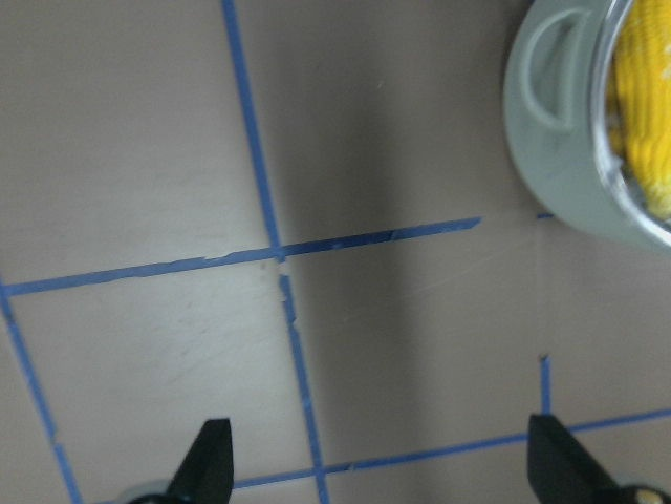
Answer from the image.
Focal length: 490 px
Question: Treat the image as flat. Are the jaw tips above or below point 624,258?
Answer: The jaw tips appear below point 624,258 in the image.

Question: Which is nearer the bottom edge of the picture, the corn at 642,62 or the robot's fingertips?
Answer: The robot's fingertips are closer to the bottom edge than the corn at 642,62.

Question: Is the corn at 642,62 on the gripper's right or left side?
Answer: Going by the photo, right.

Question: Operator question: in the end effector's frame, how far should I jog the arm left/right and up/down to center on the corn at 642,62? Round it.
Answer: Shift 7 inches right and 7 inches up.

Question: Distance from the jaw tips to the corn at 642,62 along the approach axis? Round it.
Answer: It's 7 inches.

